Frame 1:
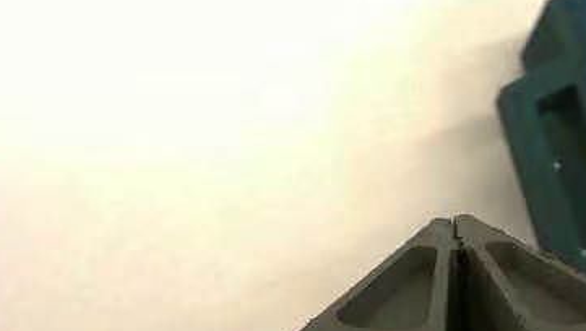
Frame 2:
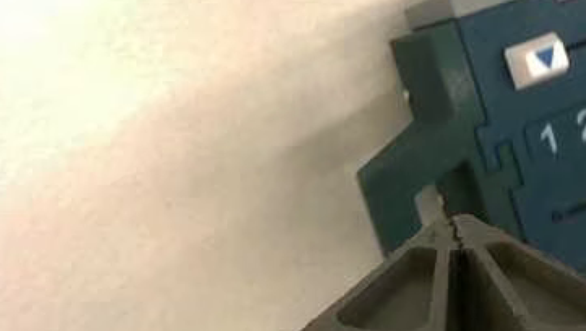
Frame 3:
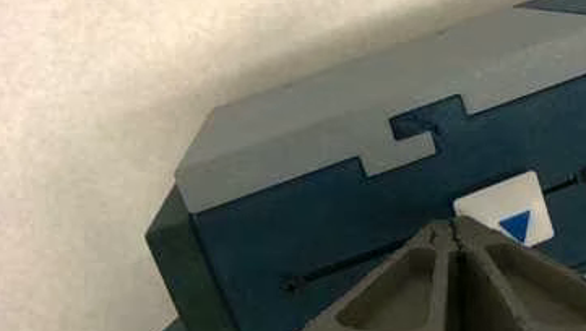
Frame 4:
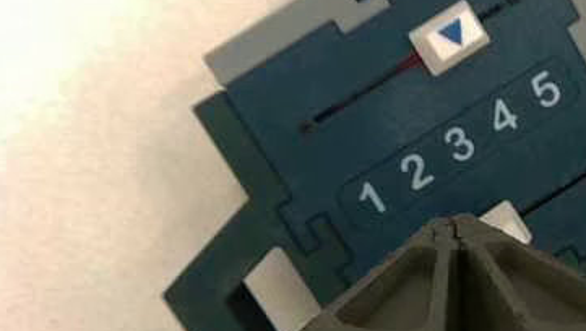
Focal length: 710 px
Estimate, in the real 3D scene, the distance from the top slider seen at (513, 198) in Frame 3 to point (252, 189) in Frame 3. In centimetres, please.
5.6 cm
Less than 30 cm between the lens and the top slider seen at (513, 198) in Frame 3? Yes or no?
Yes
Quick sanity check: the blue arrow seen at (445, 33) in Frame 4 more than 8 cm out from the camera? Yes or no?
Yes
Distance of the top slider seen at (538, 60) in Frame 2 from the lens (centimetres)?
22.0 cm
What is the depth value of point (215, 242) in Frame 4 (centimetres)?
21.0 cm
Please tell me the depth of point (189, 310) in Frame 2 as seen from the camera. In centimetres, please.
32.8 cm
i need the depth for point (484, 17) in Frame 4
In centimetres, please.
19.5 cm
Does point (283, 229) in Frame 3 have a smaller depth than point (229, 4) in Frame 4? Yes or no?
Yes
